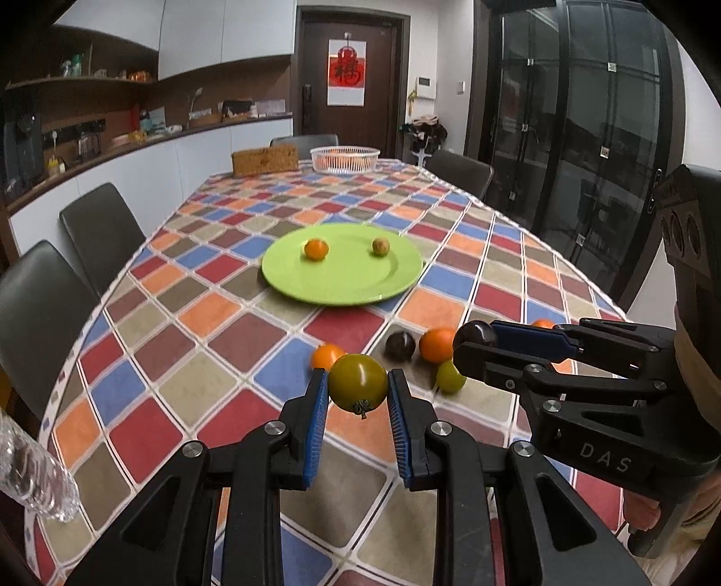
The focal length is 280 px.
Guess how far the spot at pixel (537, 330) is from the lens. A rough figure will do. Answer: 13 centimeters
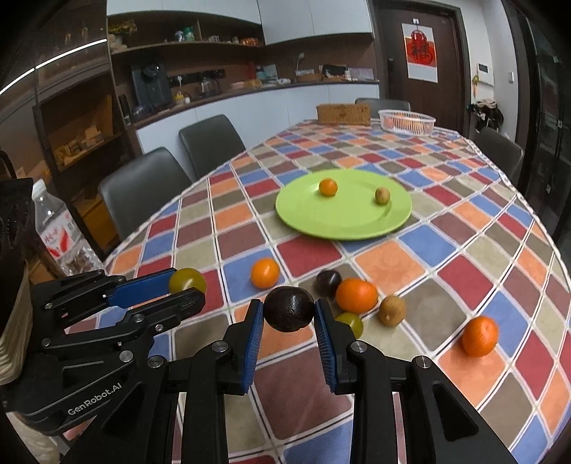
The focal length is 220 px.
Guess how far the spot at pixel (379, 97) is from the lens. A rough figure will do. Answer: 146 centimeters
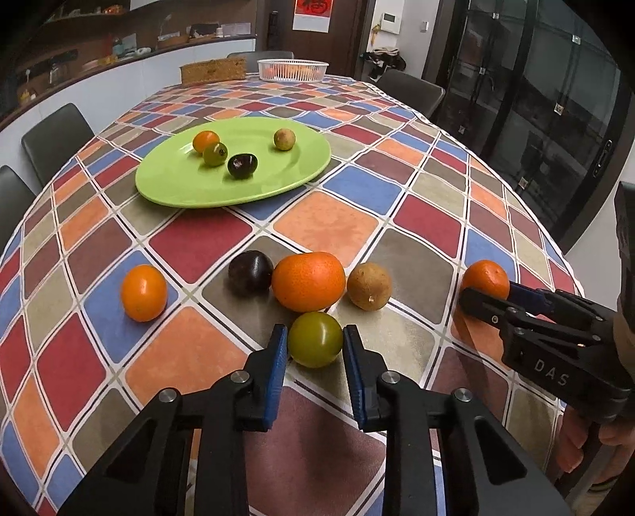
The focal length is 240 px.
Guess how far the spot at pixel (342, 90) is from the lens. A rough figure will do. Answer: 59 centimeters
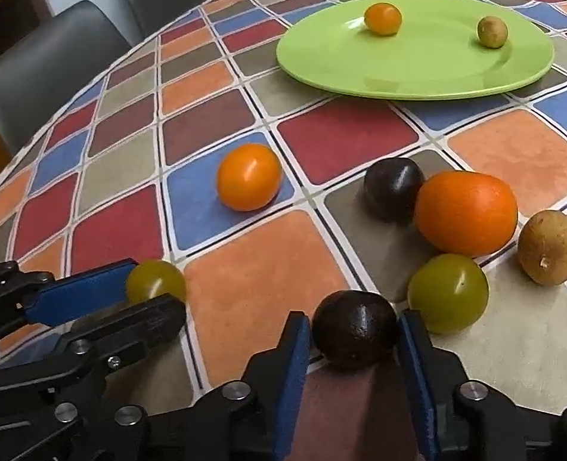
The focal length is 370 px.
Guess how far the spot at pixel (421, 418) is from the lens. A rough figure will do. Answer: 7 centimeters
